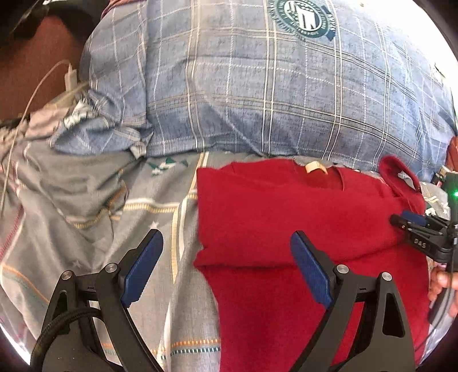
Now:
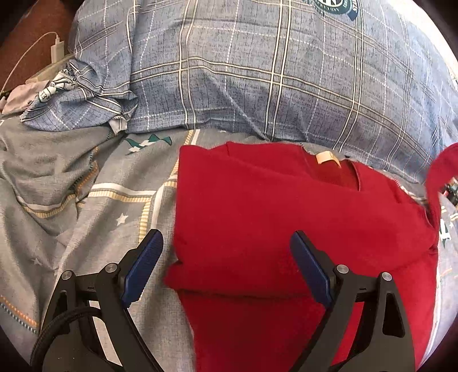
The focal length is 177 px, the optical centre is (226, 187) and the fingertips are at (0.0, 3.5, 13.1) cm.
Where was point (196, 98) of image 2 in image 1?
[203, 126]
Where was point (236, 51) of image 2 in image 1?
[234, 84]
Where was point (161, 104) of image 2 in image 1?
[174, 132]
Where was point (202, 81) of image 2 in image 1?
[208, 112]
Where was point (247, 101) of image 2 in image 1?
[245, 126]
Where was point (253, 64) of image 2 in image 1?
[248, 94]
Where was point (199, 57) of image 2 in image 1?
[204, 91]
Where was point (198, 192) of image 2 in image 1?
[214, 200]
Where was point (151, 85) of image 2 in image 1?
[165, 116]
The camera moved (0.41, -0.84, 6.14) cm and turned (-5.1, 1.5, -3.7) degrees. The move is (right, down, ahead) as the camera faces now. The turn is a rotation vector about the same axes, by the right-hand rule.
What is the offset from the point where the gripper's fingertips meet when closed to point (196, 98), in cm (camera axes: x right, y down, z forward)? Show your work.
Same point in image 1: (203, 126)
Lens distortion: too large to triangulate
Depth by eye ≈ 24.9 cm
Right of the camera ≈ -4.7 cm
Down from the camera ≈ -13.9 cm
Offset = (right, down, depth) - fingertips = (-4.7, -13.9, 24.9) - (0.0, 3.5, 13.1) = (-4.7, -17.4, 11.8) cm
Between the fingers? no
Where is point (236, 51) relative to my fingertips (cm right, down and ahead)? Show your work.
Same point in image 1: (234, 84)
Lens distortion: too large to triangulate
Depth by eye ≈ 21.1 cm
Right of the camera ≈ 1.6 cm
Down from the camera ≈ -20.7 cm
Offset = (right, down, depth) - fingertips = (1.6, -20.7, 21.1) - (0.0, 3.5, 13.1) = (1.6, -24.2, 8.0) cm
Between the fingers? no
